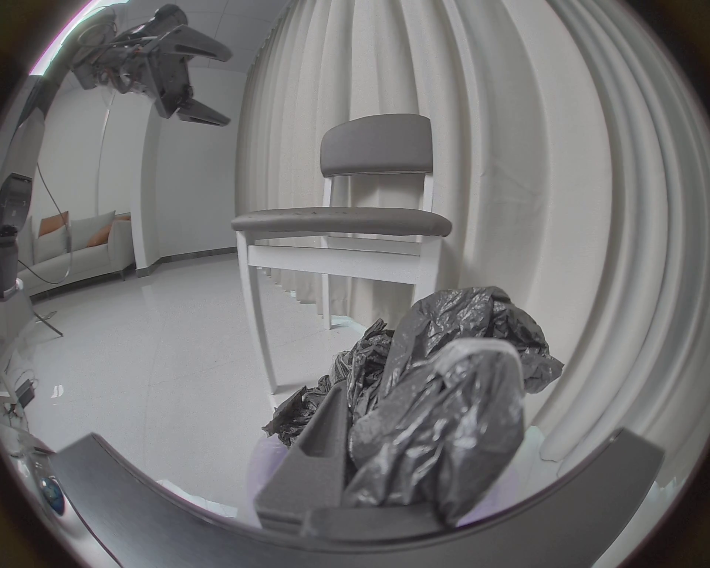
farther one between the spot at (372, 198) and the spot at (260, 194)	The spot at (260, 194).
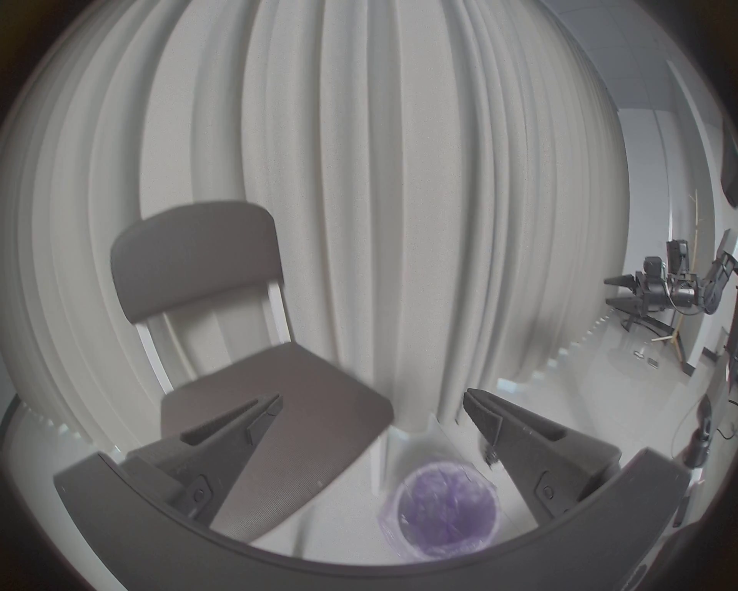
farther one between the spot at (258, 290) and the spot at (285, 469)	The spot at (258, 290).
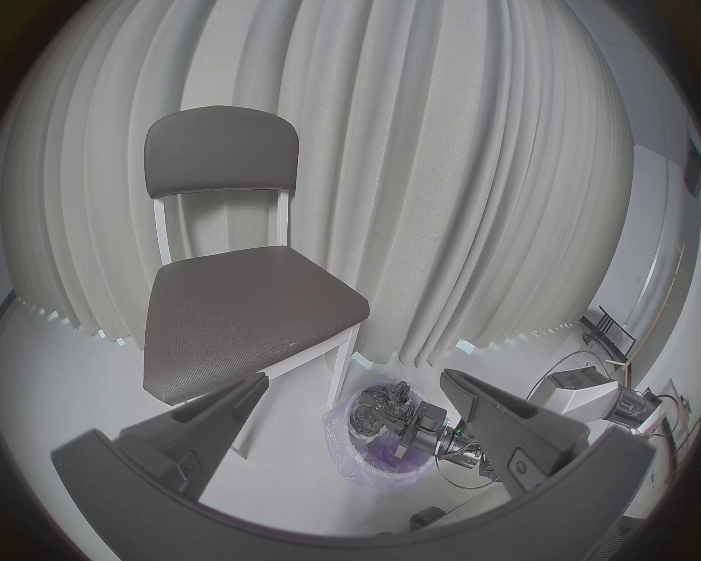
farther one between the spot at (396, 288) and the spot at (371, 168)	The spot at (396, 288).
